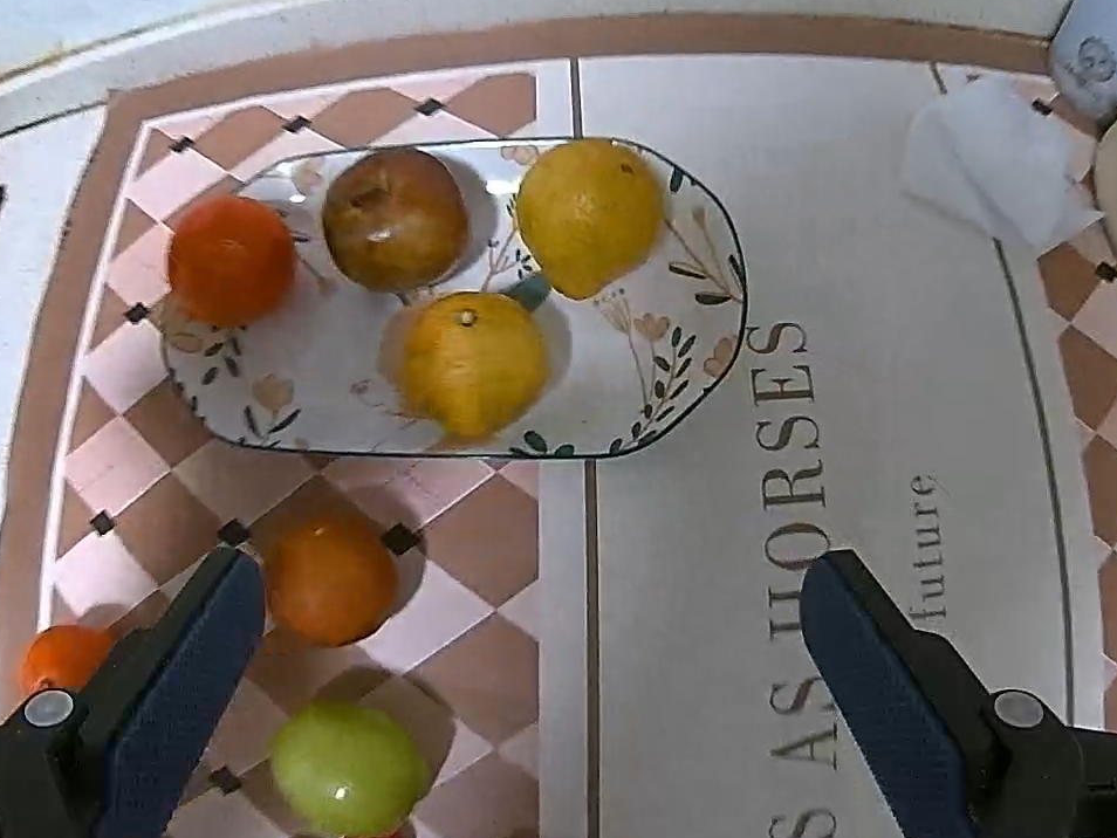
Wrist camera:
Prompt: Tell me the distance between the camera and the crumpled tissue @ <991, 172>. I need it in inches. A rough figure will do. Just the number.
Response: 13

Prompt: Verify: width of the brown apple @ <395, 232> > 5.2 inches? Reply YES or NO.
Response: NO

Prompt: Tell me the distance between the camera and the floral oval plate @ <699, 382>. I need it in inches. A rough figure will do. Just the number.
Response: 11

